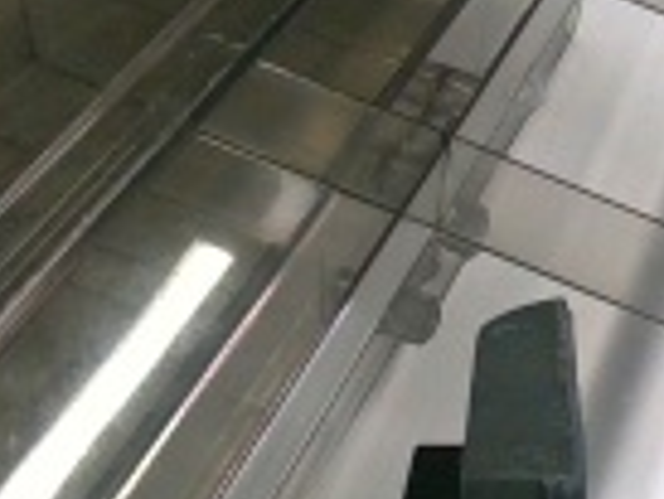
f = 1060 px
Say the depth of the point at x=559, y=171. (in centimeters) A rough figure will do. Leave out the unit. -> 26
Say the depth of the point at x=317, y=467. (in centimeters) A rough figure will do. Leave out the unit. -> 20
Say the depth of the point at x=467, y=268. (in centimeters) A rough figure will do. Leave out the unit. -> 24
Say the depth of the point at x=94, y=491. (in centimeters) A rough figure will do. Leave out the unit. -> 20
Say the depth of the point at x=16, y=482. (in centimeters) A rough figure will do. Leave out the unit. -> 20
Say the depth of the point at x=361, y=365. (in centimeters) A rough figure will do. Leave out the unit. -> 20
Estimate depth: the point at x=467, y=259. (in centimeters) A rough figure will do. Leave out the unit. -> 24
